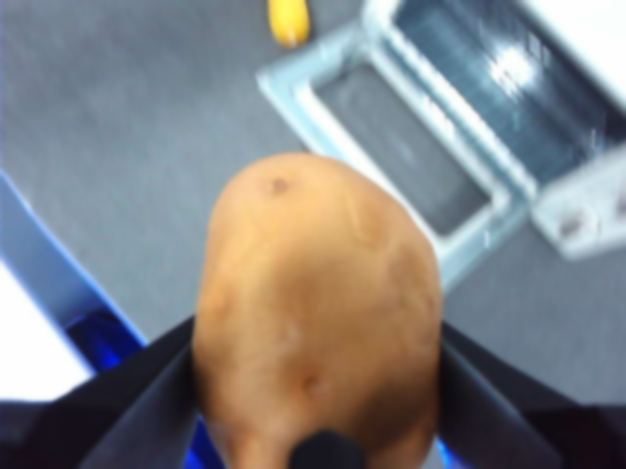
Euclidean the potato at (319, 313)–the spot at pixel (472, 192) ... 47.7 cm
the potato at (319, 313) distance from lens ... 8.2 cm
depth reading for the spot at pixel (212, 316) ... 8.9 cm
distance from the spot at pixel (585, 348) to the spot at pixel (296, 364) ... 51.8 cm
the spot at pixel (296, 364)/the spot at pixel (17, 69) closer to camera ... the spot at pixel (296, 364)
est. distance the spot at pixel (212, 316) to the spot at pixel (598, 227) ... 44.5 cm
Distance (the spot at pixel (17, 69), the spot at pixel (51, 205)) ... 15.6 cm
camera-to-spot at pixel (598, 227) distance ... 42.6 cm
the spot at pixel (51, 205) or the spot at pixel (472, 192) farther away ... the spot at pixel (472, 192)
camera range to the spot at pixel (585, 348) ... 49.0 cm
